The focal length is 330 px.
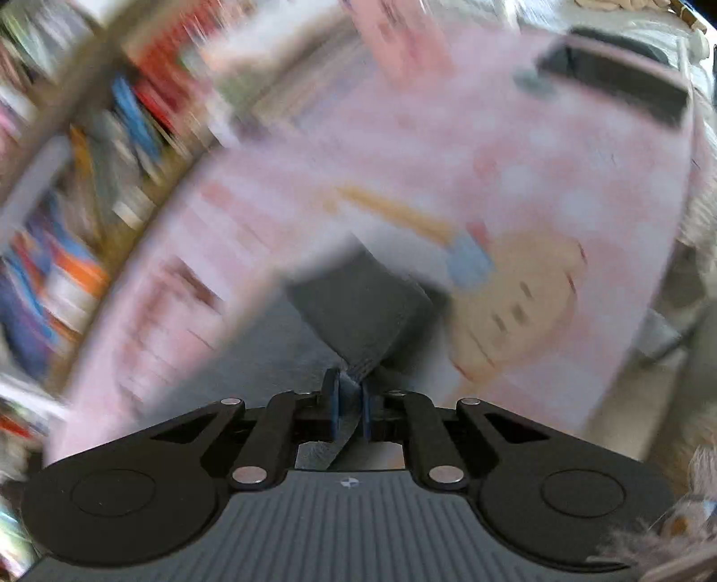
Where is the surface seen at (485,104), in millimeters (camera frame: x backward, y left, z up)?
(-244, -125, 174)

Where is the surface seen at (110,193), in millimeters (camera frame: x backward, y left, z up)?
(-481, 432, 194)

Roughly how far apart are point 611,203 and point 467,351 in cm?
13.8

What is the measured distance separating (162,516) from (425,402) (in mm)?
71

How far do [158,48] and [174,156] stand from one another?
224 millimetres

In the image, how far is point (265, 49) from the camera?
0.319m

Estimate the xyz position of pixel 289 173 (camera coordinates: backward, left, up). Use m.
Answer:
(-0.345, 0.062, 0.137)

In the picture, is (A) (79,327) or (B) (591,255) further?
(A) (79,327)

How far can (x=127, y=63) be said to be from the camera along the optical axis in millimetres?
396

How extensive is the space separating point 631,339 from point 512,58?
0.985 feet

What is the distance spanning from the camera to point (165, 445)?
0.061m

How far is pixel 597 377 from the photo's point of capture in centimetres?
13.4

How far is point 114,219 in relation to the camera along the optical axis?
0.507m

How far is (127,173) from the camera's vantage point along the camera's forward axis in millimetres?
488

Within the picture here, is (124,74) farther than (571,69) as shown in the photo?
Yes

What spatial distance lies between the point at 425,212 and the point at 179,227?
0.372m

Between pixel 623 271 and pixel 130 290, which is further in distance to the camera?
pixel 130 290

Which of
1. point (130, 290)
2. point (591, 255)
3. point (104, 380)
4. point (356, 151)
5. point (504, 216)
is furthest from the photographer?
point (130, 290)

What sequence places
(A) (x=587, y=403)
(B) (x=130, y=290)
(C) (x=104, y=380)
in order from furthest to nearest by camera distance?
(B) (x=130, y=290) → (C) (x=104, y=380) → (A) (x=587, y=403)

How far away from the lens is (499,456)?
57 millimetres

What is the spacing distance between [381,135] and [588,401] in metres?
0.279

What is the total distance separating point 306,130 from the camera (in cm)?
36.9

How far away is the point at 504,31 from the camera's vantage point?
10.88 inches
